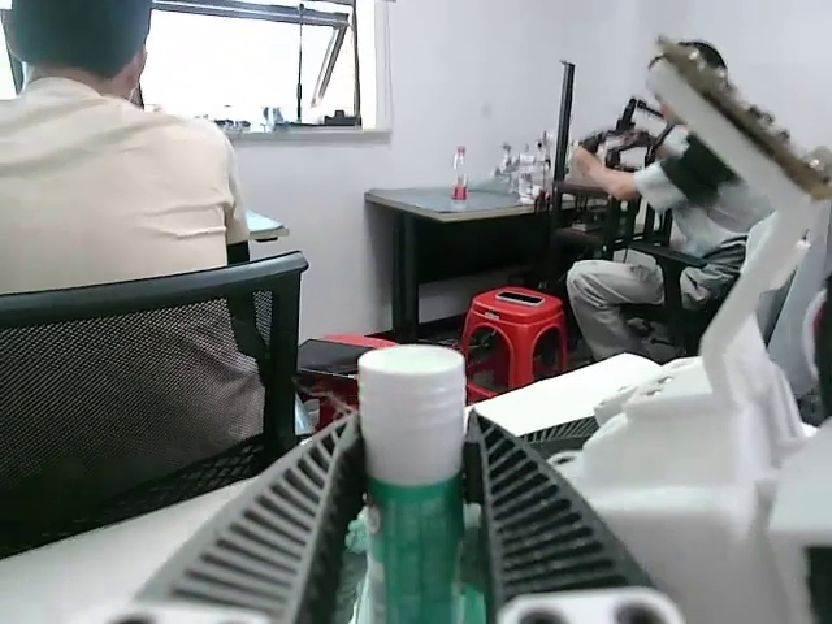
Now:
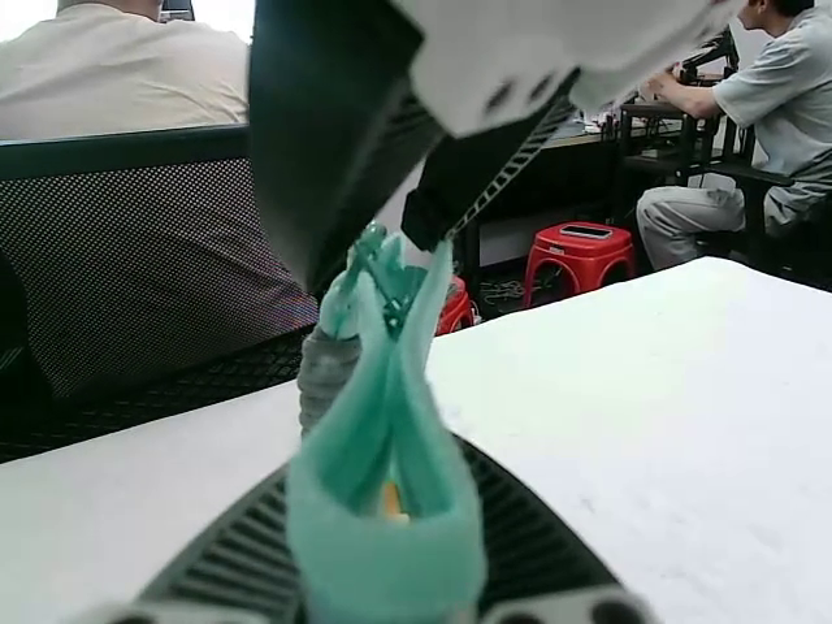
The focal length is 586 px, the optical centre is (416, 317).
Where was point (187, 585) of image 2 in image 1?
on the gripper
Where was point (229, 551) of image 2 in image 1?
on the gripper
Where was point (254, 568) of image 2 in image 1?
on the gripper
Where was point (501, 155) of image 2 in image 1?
moved
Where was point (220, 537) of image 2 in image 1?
on the gripper
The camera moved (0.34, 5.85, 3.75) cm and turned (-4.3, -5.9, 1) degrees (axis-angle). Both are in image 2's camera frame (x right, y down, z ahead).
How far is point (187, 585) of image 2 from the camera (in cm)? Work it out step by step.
In image 1: it moves with the camera, so can't triangulate
Estimated depth ≈ 8.2 cm
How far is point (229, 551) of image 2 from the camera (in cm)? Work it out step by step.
In image 1: it moves with the camera, so can't triangulate
Estimated depth ≈ 8.7 cm
